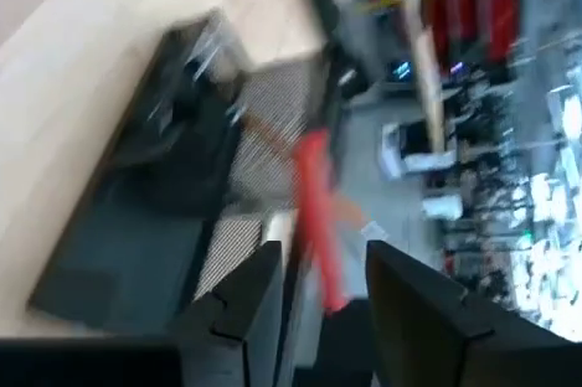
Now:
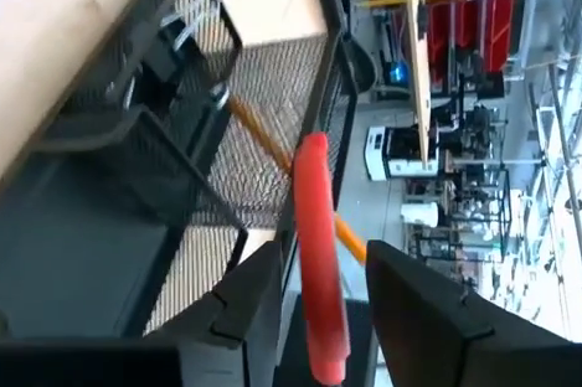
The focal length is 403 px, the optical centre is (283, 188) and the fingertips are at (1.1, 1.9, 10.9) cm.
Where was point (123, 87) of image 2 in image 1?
[159, 116]
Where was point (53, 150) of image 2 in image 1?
[116, 169]
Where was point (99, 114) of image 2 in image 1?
[145, 137]
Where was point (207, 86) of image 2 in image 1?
[222, 109]
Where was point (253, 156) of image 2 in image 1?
[268, 161]
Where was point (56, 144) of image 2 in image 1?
[118, 164]
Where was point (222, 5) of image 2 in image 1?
[230, 41]
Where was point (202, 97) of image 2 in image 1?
[219, 118]
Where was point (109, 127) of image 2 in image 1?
[152, 148]
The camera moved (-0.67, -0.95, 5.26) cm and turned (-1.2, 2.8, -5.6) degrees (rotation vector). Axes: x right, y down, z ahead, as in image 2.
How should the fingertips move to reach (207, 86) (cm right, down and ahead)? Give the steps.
In image 1: (222, 109)
Lens distortion: small
Without the rotation = (222, 109) rotated by (1.2, -2.8, 5.6) degrees = (210, 93)
Disparity in y = 93 - 86 = 7 px, too small to triangulate
Depth ≈ 23.2 cm
Right of the camera = (x - centre x) × depth / focal length = (207 - 283) × 23.2 / 403 = -4.4 cm
Down from the camera = (y - centre y) × depth / focal length = (86 - 188) × 23.2 / 403 = -5.9 cm
From the fingertips = (right, down, depth) - fingertips = (-4.4, -5.9, 23.2) - (1.1, 1.9, 10.9) = (-5.5, -7.8, 12.3) cm
Between the fingers? no
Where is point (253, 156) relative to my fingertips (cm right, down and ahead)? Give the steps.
In image 1: (268, 161)
Lens distortion: small
Without the rotation = (268, 161) rotated by (1.2, -2.8, 5.6) degrees = (251, 150)
Disparity in y = 150 - 156 = -6 px, too small to triangulate
Depth ≈ 20.3 cm
Right of the camera = (x - centre x) × depth / focal length = (253 - 283) × 20.3 / 403 = -1.5 cm
Down from the camera = (y - centre y) × depth / focal length = (156 - 188) × 20.3 / 403 = -1.6 cm
From the fingertips = (right, down, depth) - fingertips = (-1.5, -1.6, 20.3) - (1.1, 1.9, 10.9) = (-2.6, -3.5, 9.4) cm
Between the fingers? no
